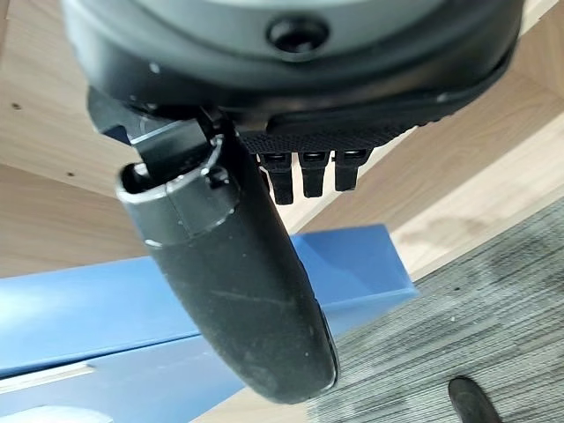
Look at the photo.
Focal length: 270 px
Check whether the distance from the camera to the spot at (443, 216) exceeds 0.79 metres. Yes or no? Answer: No.
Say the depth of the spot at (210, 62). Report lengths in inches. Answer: About 1.8 inches.
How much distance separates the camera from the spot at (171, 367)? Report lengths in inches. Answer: Maybe 5.9 inches.
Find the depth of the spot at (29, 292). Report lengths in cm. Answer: Roughly 12.4 centimetres from the viewpoint.
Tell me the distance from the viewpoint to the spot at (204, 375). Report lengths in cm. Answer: 17.8 centimetres from the camera.
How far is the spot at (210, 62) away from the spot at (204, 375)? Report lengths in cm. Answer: I'd say 19.0 centimetres.
